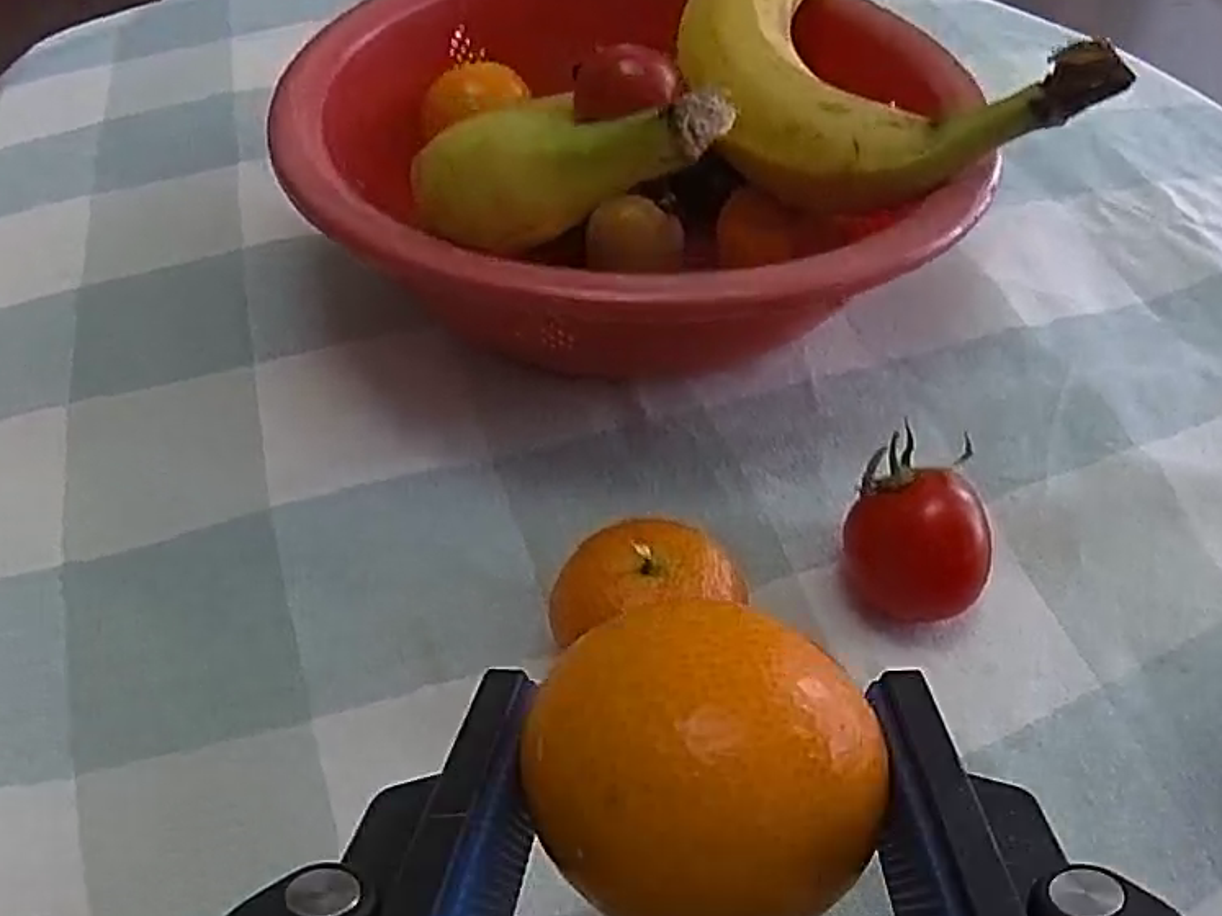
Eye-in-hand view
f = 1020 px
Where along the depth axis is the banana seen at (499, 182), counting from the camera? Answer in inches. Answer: The depth is 8.1 in.
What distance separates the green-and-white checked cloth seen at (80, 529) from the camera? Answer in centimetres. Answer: The green-and-white checked cloth seen at (80, 529) sits about 21.7 cm away.
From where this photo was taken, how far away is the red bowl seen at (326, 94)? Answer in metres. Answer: About 0.262 m from the camera.
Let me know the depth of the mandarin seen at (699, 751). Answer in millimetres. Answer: It's roughly 99 mm from the lens.
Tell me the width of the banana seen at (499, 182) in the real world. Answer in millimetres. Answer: About 26 mm.
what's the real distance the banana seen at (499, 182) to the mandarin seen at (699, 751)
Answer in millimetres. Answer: Close to 144 mm.
